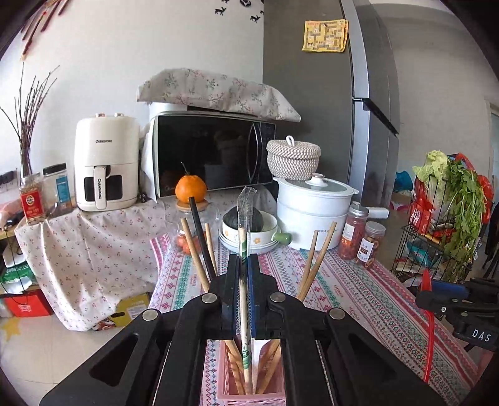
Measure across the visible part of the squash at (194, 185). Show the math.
Real span ≈ 7.4 cm
Edge pixels: (178, 181), (206, 188)
Span in pixels = √((206 − 178)² + (188 − 181)²) = 29 px
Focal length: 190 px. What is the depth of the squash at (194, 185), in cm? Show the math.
Depth = focal length × real span / span in pixels = 190 × 7.4 / 29 = 48.5 cm
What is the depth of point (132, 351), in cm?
4.6
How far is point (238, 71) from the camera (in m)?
0.845
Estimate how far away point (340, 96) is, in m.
0.604
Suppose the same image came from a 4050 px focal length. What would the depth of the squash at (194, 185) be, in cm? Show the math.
Depth = focal length × real span / span in pixels = 4050 × 7.4 / 29 = 1033.4 cm
